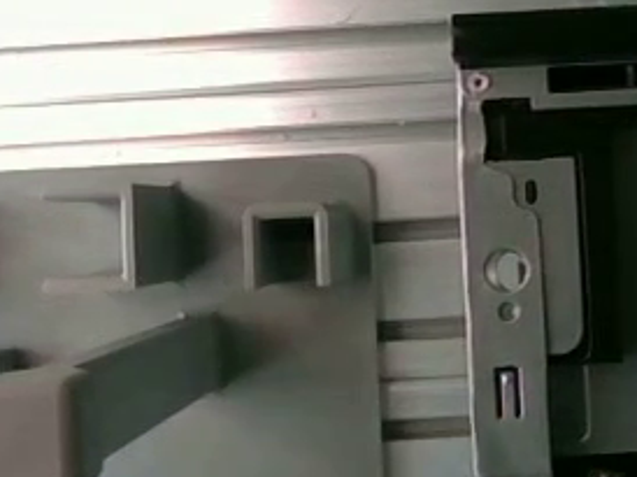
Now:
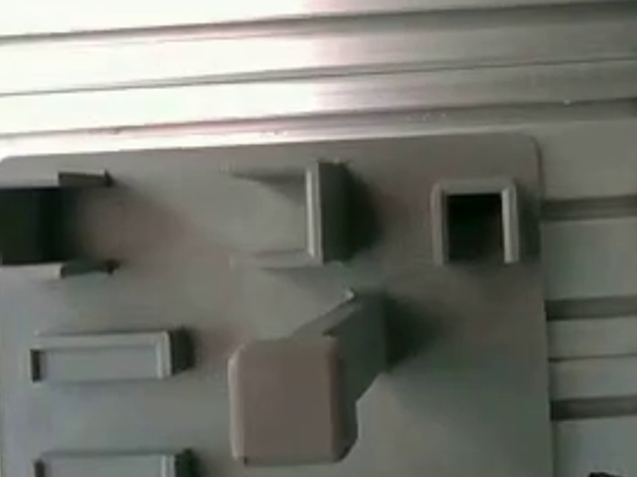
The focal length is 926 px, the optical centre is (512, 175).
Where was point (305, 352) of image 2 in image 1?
[36, 388]
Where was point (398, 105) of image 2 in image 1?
[240, 127]
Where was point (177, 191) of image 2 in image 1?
[10, 213]
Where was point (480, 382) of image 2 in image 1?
[311, 403]
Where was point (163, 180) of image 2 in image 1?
out of view
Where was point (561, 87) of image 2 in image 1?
[396, 108]
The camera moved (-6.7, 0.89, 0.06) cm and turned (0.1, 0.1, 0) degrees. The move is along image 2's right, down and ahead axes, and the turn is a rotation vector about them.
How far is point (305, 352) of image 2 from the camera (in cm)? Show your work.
Same point in image 1: (36, 388)
Lens distortion: small
With the camera's turn undone = (36, 388) rotated by (-0.1, -0.1, 0) degrees = (34, 390)
Parallax in x = 34 − 305 = -271 px
Pixels from centre = 34 − 512 = -478 px
Depth = (focal length × move right − pixels from centre × move ahead) ÷ parallax = (926 × (-6.7) − (-478) × 0.06) ÷ (-271) = (-6204.2 − (-28.68)) ÷ (-271) = -6175.52 ÷ (-271) = 22.8 cm
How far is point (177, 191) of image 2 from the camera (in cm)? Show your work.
Same point in image 1: (10, 213)
Lens distortion: small
With the camera's turn undone = (10, 213) rotated by (-0.1, -0.1, 0) degrees = (8, 215)
Parallax in x = 8 − 177 = -169 px
Pixels from centre = 8 − 512 = -504 px
Depth = (focal length × move right − pixels from centre × move ahead) ÷ parallax = (926 × (-6.7) − (-504) × 0.06) ÷ (-169) = (-6204.2 − (-30.24)) ÷ (-169) = -6173.96 ÷ (-169) = 36.5 cm
